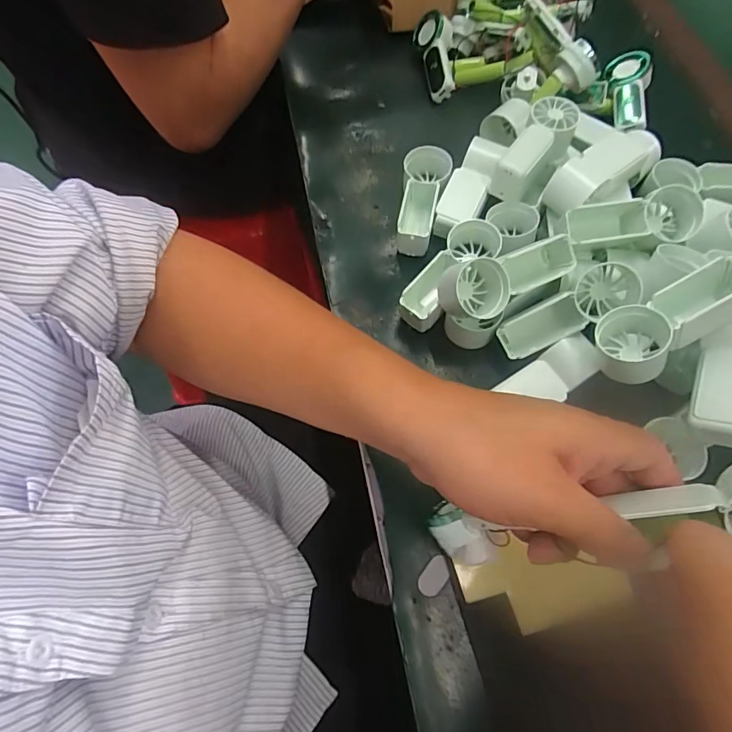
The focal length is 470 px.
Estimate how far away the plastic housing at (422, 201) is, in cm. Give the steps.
Edges: (434, 146), (400, 253)
True size ~ 9.5 cm
Size in the image = sqrt((434 - 400)**2 + (253 - 146)**2) = 112 px
Depth = focal length * true size / size in the image = 470 * 9.5 / 112 = 39.9 cm
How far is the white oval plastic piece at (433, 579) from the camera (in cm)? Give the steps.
Edges: (446, 560), (421, 594)
True size ~ 2.6 cm
Size in the image = sqrt((446 - 421)**2 + (594 - 560)**2) = 42 px
Depth = focal length * true size / size in the image = 470 * 2.6 / 42 = 29.1 cm
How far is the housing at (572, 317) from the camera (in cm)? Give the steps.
Edges: (498, 340), (637, 273)
True size ~ 10.9 cm
Size in the image = sqrt((637 - 498)**2 + (340 - 273)**2) = 154 px
Depth = focal length * true size / size in the image = 470 * 10.9 / 154 = 33.3 cm
